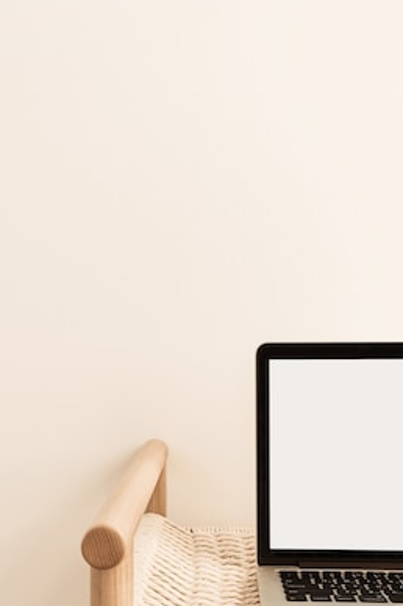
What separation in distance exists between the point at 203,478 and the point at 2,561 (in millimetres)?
302

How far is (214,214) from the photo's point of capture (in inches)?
45.9

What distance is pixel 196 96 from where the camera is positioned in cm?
117

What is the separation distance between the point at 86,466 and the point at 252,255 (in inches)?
14.4

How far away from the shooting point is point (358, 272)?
116 cm

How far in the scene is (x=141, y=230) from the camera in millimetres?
1168

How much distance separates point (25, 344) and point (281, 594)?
0.52 meters

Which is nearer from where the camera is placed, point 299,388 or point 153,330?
point 299,388

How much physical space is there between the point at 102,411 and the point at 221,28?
0.54m

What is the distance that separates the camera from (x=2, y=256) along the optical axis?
1170mm

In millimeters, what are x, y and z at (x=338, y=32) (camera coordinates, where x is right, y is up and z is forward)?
(184, 365, 1170)

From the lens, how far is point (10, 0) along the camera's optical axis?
118 centimetres

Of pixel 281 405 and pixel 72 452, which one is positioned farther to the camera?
pixel 72 452

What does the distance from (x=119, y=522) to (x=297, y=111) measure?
0.68 m

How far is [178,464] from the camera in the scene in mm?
1171

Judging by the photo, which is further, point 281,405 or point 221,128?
point 221,128

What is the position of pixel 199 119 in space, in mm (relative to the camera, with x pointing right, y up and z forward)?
(-3, 248, 1171)

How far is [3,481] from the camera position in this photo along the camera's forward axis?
3.84 ft

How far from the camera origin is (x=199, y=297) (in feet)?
3.83

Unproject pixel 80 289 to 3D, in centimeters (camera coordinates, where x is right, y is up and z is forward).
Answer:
(-16, 2, 117)

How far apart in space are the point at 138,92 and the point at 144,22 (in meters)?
0.10
